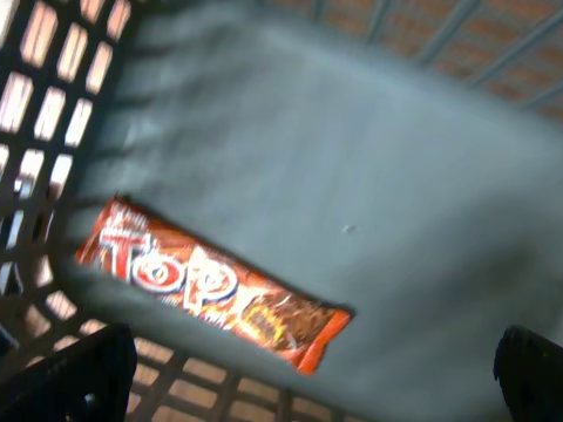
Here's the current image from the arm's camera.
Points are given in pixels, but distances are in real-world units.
[request] What's the as-the-crow-flies distance from the spot at pixel column 435, row 116 to the spot at pixel column 389, row 256?
[reply] 10.0 cm
[request] Quick one: depth of the spot at pixel column 351, row 298?
[reply] 25.7 cm
[request] Work out how far the spot at pixel column 352, row 319 is from the camera's viewpoint.
[reply] 25.7 cm
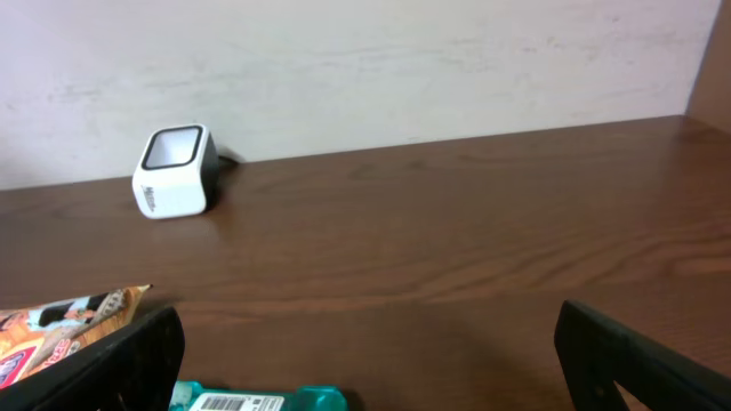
[request] What's the as-the-crow-flies distance from the spot at pixel column 700, row 41 to the spot at pixel column 327, row 381?
[reply] 69.3 cm
[request] Quick one: depth of the spot at pixel column 700, row 41?
[reply] 53.9 cm
[request] Work out how far the spot at pixel column 169, row 81 is from the camera's viewpoint.
[reply] 54.4 cm
